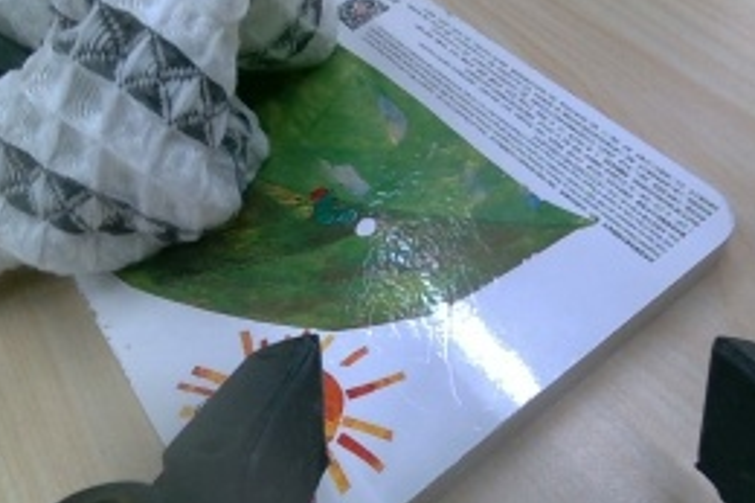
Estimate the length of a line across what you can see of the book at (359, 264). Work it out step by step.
True size ≈ 12.6 cm
Endpoints: (157, 432), (567, 93)
Size in the image = √((567 − 157)² + (432 − 93)²) = 532 px
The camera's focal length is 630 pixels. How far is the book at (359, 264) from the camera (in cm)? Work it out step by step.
Distance from the camera = focal length × true size / size in the image = 630 × 12.6 / 532 = 14.9 cm
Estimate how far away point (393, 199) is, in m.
0.152
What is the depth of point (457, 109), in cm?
16.5
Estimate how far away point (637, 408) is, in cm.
13.0
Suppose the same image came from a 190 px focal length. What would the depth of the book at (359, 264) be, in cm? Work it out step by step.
Distance from the camera = focal length × true size / size in the image = 190 × 12.6 / 532 = 4.5 cm
